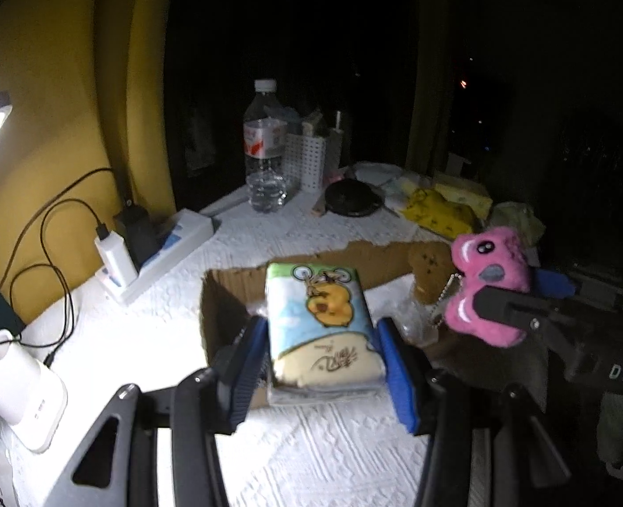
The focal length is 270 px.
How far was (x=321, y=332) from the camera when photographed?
10.4 centimetres

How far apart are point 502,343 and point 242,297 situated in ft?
0.789

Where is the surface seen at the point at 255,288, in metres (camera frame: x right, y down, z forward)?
(-0.058, 0.036, 0.277)

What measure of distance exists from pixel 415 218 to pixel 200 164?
1.695ft

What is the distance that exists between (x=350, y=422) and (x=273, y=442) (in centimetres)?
7.1

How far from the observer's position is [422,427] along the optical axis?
6.2cm

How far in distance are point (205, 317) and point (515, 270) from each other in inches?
9.06

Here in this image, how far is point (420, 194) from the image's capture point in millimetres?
454

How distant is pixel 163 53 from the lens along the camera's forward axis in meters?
0.217

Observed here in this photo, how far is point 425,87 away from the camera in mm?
684

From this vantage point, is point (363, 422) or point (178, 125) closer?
point (363, 422)

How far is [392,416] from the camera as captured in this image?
21.2 centimetres

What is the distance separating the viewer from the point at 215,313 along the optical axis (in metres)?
0.250

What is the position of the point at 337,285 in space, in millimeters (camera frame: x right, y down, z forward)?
(12, 15, 124)

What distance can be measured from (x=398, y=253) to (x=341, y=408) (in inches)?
7.29

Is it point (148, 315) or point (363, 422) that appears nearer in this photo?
point (363, 422)

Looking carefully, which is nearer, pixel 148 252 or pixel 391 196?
pixel 148 252

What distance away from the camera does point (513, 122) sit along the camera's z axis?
1.372 metres

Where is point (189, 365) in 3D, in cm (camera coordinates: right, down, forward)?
(-12.3, 11.2, 23.7)

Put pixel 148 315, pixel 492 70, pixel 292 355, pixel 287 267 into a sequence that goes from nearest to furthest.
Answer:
1. pixel 292 355
2. pixel 287 267
3. pixel 148 315
4. pixel 492 70

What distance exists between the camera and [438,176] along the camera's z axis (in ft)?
1.628

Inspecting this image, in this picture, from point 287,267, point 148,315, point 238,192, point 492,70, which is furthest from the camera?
point 492,70

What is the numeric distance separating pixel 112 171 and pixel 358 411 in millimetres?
354
